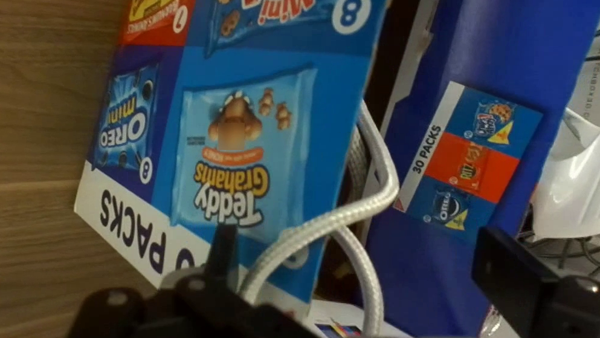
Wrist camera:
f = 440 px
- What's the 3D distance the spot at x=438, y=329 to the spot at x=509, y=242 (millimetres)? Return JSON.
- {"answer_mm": 146}
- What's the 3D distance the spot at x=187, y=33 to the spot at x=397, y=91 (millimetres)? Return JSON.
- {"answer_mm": 125}
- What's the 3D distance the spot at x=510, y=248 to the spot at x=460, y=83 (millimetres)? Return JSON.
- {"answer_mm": 129}
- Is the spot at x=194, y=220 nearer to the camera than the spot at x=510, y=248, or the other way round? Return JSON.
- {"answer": "spot at x=510, y=248"}
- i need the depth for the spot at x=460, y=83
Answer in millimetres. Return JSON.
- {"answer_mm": 247}
